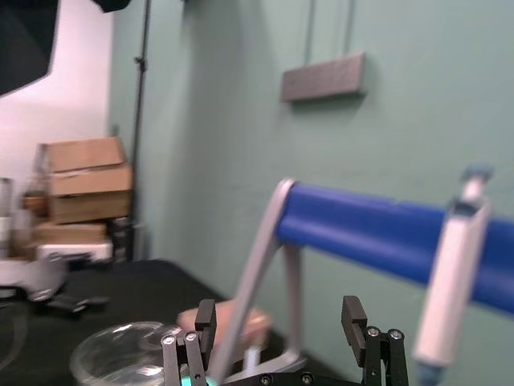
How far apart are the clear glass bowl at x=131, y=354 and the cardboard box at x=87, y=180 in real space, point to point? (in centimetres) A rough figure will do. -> 165 cm.
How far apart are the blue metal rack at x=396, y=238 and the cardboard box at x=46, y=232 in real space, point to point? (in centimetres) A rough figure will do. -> 182 cm.
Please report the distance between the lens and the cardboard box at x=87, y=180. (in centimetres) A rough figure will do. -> 171 cm.
